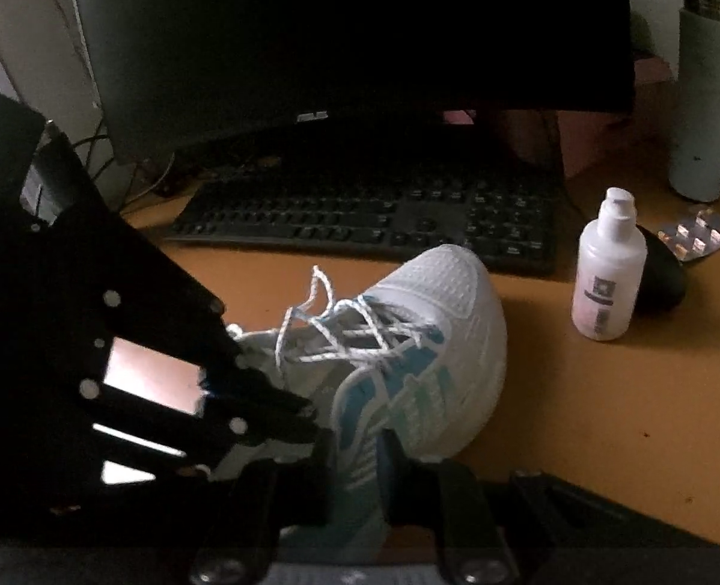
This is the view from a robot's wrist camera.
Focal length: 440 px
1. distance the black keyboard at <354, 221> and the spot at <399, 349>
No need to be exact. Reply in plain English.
My estimate is 0.22 metres.
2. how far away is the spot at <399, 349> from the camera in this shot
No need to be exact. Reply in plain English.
Estimated at 0.22 metres.
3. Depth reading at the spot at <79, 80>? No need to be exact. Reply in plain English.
The spot at <79, 80> sits about 0.57 metres away.
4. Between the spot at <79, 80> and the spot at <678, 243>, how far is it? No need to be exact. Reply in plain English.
Looks like 0.84 metres.
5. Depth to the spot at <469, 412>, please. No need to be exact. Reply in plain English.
Roughly 0.24 metres from the viewpoint.
